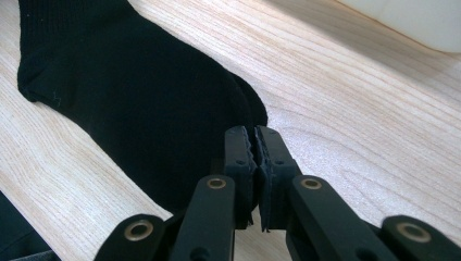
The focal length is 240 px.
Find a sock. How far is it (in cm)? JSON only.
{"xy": [152, 98], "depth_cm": 13.9}
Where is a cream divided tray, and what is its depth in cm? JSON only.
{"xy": [426, 19], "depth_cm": 11.8}
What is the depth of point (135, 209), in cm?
12.9
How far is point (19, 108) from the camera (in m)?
0.16
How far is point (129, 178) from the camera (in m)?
0.13
